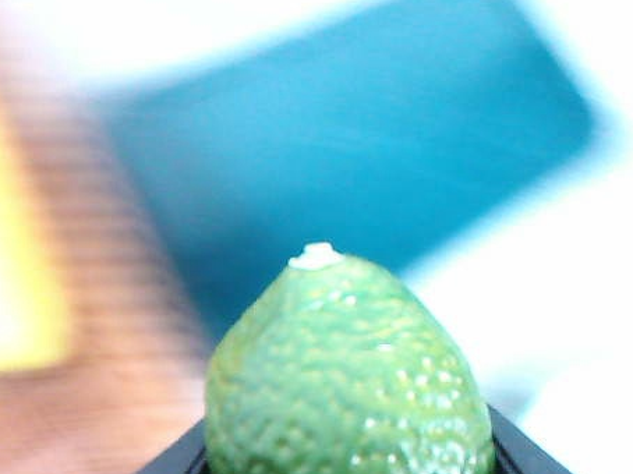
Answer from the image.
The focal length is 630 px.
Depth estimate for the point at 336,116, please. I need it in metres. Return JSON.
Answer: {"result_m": 0.35}
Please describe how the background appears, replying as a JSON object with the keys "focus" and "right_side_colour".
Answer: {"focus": "blurred", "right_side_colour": "white"}
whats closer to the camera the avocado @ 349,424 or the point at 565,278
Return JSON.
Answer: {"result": "avocado @ 349,424"}
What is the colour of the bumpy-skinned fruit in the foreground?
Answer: The fruit is green.
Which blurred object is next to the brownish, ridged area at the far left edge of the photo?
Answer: A yellow object
